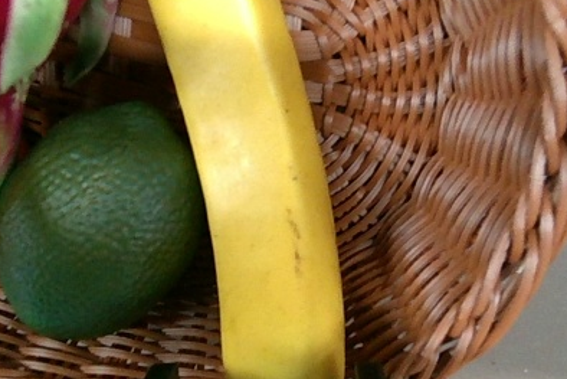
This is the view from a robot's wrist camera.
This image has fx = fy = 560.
Is the measured width of the green fruit at x=100, y=218 below 3.8 centimeters? (yes/no)
No
Determine whether the green fruit at x=100, y=218 must move left or right to become horizontally centred in the image.
Right
